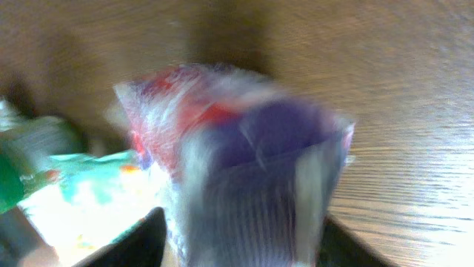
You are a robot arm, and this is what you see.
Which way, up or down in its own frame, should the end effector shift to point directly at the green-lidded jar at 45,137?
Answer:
down
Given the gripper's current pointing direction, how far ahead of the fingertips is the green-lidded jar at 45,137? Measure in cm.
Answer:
13.1
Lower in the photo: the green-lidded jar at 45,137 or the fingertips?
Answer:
The fingertips
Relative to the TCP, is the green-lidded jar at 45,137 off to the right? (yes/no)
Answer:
No
